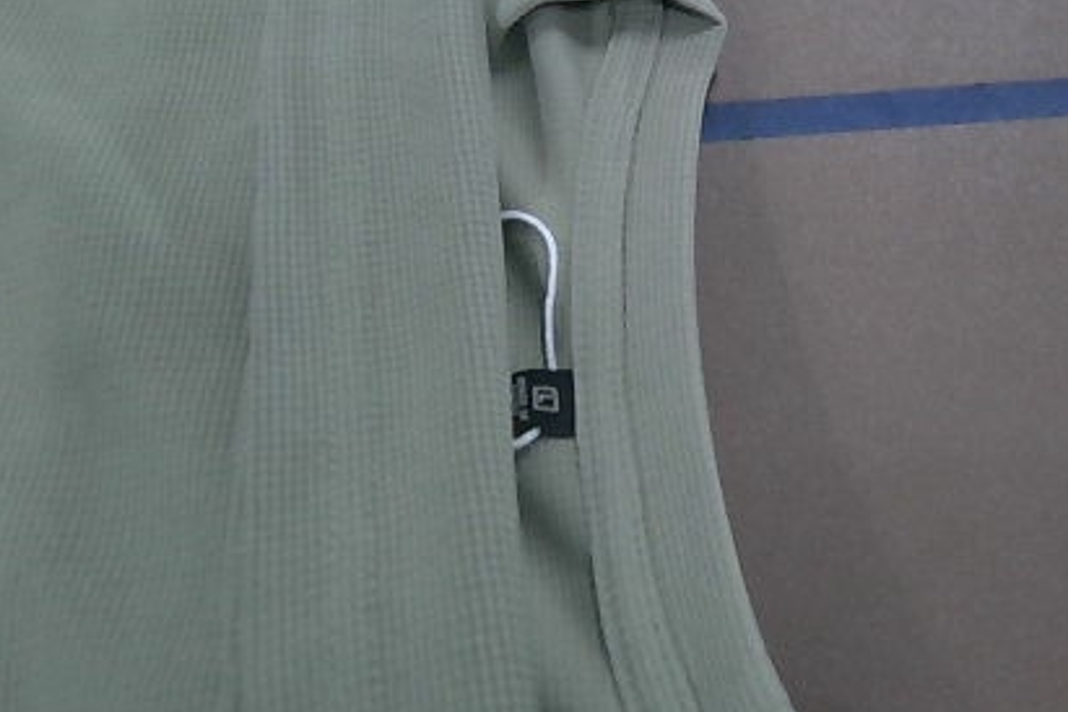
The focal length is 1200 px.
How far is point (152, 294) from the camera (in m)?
0.242
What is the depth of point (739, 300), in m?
0.243
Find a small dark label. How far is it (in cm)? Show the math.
Location: (544, 404)
Edge pixels: (543, 370), (543, 435)
Size in pixels = 435 - 370 = 65 px
Actual size ≈ 1.3 cm
Distance from the camera = focal length · actual size / size in pixels = 1200 · 1.3 / 65 = 24.0 cm
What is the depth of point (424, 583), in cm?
20.5
